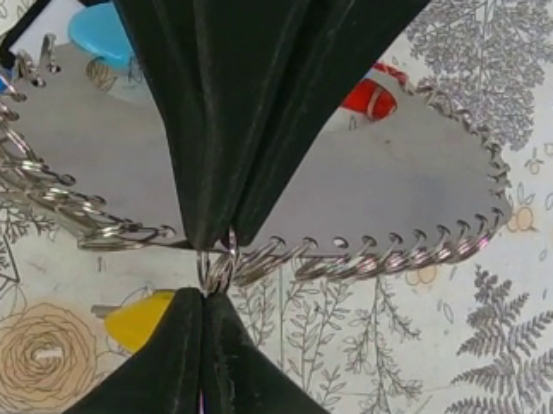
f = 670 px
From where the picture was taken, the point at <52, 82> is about 18.0 centimeters away.
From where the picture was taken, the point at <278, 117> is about 12.3 centimeters away.
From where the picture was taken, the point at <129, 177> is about 16.7 centimeters away.
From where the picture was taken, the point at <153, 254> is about 24.1 centimeters away.
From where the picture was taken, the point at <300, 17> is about 10.4 centimeters away.
